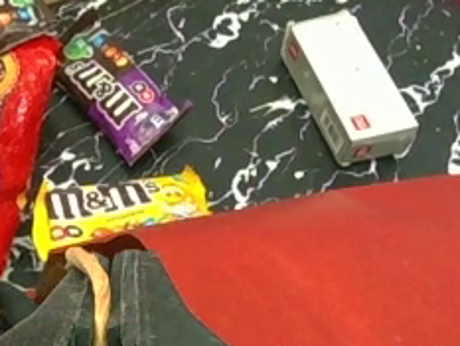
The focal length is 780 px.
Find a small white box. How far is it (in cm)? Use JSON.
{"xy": [366, 121], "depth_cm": 54.7}
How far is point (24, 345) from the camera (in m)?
0.10
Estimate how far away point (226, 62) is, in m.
0.61
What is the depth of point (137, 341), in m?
0.10
